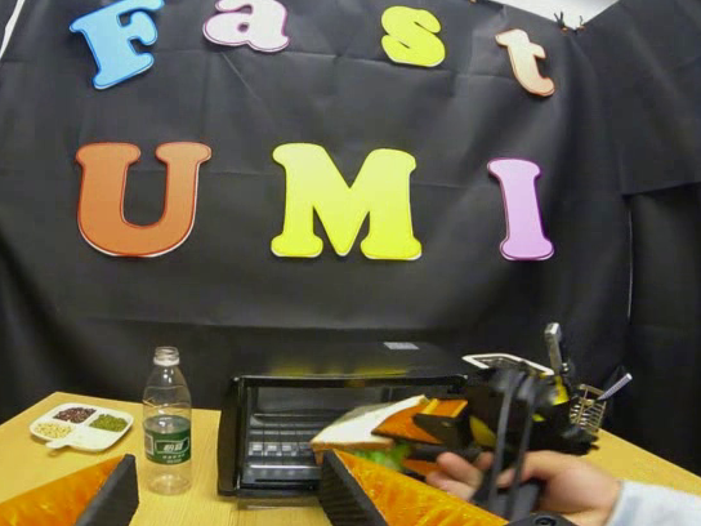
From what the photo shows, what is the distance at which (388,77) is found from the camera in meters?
0.976

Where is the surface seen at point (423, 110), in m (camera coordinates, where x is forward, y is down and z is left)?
(0.992, -0.439, -0.208)

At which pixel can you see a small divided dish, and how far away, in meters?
[81, 426], 0.482 meters

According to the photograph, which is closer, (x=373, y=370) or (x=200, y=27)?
(x=373, y=370)

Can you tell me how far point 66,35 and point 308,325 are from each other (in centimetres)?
104.4

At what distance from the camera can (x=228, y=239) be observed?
0.826 m

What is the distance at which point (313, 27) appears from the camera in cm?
93.3

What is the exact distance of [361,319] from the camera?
86.2 cm

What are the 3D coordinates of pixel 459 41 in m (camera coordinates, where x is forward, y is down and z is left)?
(1.030, -0.723, -0.370)

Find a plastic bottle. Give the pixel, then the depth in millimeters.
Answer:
[166,424], 386 millimeters

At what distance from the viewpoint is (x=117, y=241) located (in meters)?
0.756

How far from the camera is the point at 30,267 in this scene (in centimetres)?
67.4

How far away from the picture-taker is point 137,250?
2.520 feet

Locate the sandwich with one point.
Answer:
(357, 431)

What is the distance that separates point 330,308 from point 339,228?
196mm

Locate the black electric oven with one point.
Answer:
(282, 426)

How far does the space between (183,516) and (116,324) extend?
0.523 m

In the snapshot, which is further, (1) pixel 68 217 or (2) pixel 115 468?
(1) pixel 68 217

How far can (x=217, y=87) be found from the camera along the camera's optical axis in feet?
2.792

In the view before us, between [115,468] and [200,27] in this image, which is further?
[200,27]

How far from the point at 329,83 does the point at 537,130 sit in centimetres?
57.1
